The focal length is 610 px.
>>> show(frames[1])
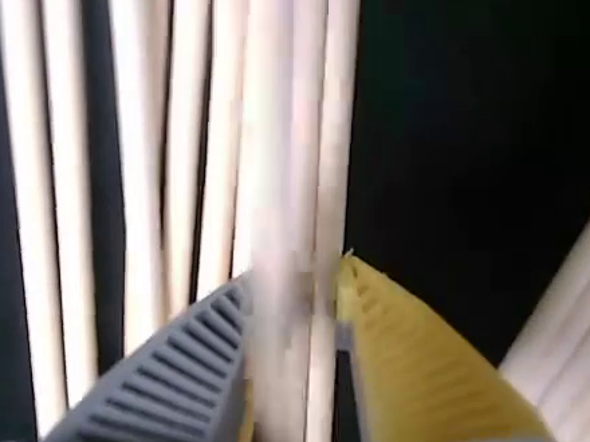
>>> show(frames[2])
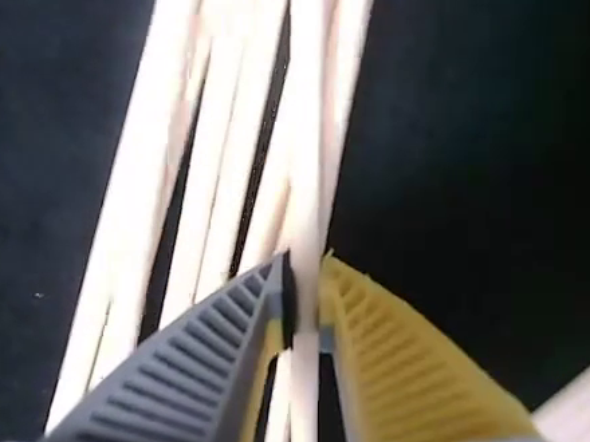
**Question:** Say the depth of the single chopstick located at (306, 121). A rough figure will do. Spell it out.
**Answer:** Eleven centimetres

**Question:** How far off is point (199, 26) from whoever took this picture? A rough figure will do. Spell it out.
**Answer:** Ten centimetres

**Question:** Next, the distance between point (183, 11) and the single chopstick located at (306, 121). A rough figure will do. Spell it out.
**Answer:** Three centimetres

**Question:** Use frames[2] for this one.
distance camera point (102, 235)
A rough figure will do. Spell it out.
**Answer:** Twelve centimetres

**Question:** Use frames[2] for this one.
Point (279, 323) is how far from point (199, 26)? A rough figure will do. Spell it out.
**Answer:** Six centimetres

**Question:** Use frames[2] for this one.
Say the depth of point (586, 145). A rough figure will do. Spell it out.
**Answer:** Eleven centimetres

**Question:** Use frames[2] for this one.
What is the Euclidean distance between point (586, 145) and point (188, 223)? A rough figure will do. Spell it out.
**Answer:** Eight centimetres

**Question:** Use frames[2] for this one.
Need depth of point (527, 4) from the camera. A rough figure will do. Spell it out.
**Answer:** Ten centimetres

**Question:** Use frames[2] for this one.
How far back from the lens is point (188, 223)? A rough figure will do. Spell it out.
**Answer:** Twelve centimetres

